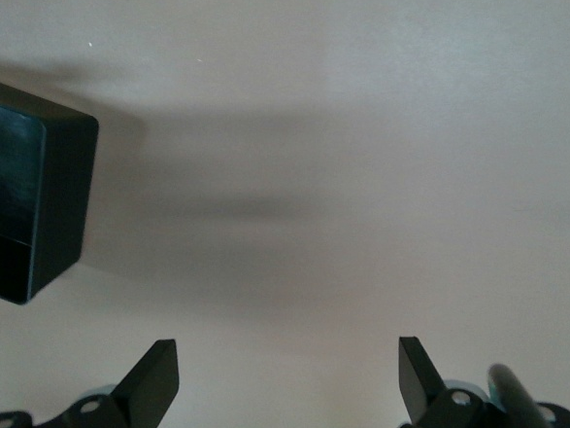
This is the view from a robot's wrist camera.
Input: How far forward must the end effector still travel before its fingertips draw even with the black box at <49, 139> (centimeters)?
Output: Roughly 24.9 centimeters.
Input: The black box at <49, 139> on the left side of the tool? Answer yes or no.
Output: Yes.
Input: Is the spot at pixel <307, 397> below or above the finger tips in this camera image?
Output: Below.
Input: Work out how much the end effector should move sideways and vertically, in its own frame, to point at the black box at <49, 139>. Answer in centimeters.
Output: Left 26.8 centimeters and up 10.3 centimeters.
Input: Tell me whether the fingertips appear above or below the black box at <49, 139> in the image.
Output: Below.
